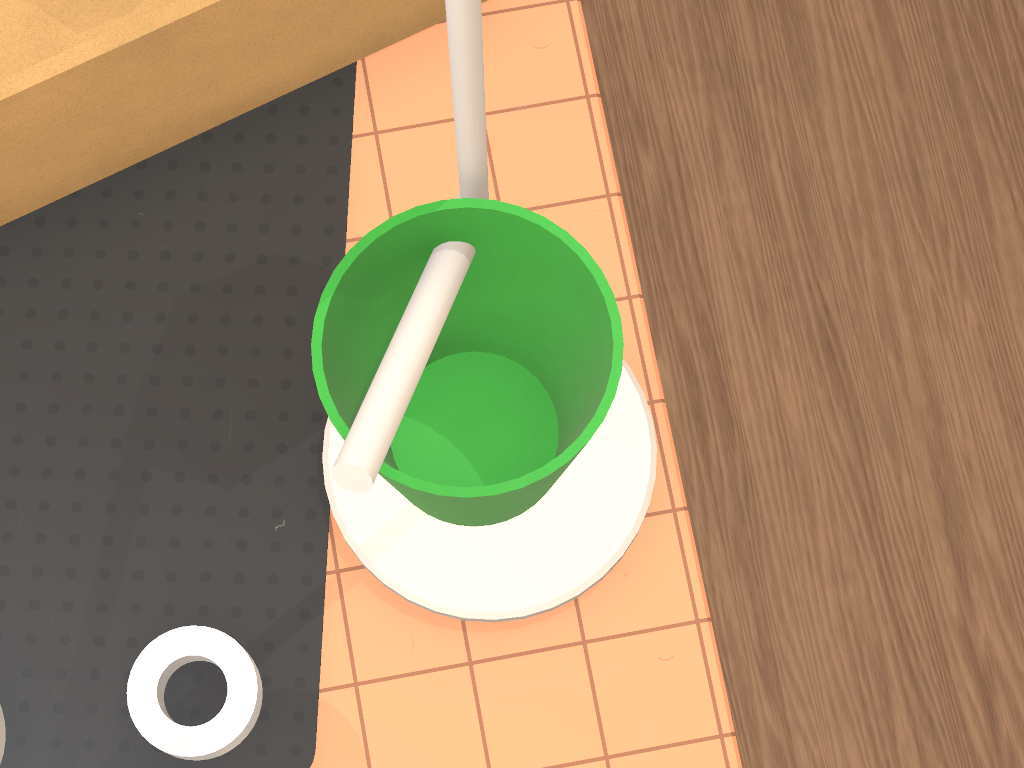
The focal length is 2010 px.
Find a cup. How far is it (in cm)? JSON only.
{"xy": [486, 361], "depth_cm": 68.0}
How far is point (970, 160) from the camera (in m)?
1.969
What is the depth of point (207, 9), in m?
0.889
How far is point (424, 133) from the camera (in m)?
1.001
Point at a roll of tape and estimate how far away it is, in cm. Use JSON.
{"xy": [158, 674], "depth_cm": 90.9}
